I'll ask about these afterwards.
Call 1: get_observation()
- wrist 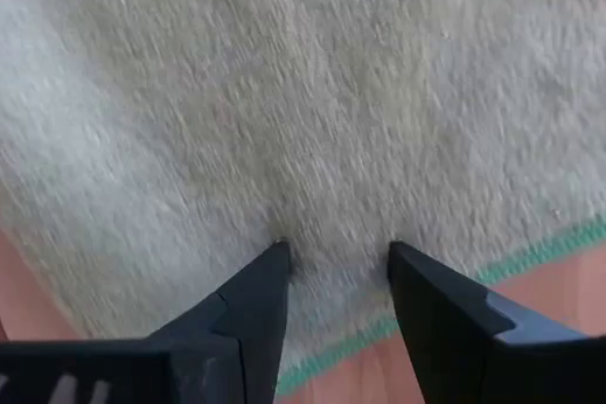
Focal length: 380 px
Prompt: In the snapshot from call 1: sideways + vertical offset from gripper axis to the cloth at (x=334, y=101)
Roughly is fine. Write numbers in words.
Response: Left by zero centimetres and up by four centimetres.

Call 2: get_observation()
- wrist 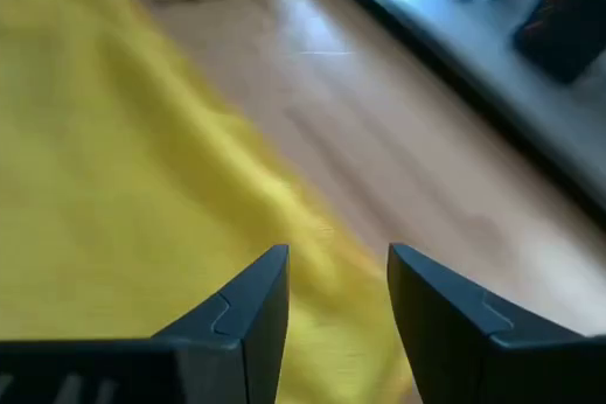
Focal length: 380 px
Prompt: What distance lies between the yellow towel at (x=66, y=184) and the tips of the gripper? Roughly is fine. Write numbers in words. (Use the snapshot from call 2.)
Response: Fourteen centimetres.

